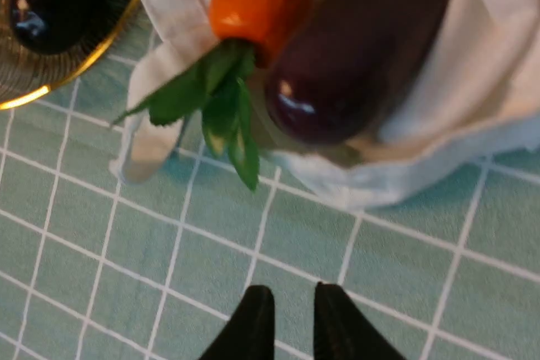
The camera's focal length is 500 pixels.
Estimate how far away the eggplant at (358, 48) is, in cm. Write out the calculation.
Physical span ≈ 5.1 cm
Opposite edges: (314, 13), (407, 89)
Span in the image = √((407 − 314)² + (89 − 13)²) = 120 px
Depth = focal length × physical span ÷ span in the image = 500 × 5.1 ÷ 120 = 21.2 cm
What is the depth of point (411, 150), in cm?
22.6
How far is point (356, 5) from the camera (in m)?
0.207
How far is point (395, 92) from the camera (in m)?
0.214
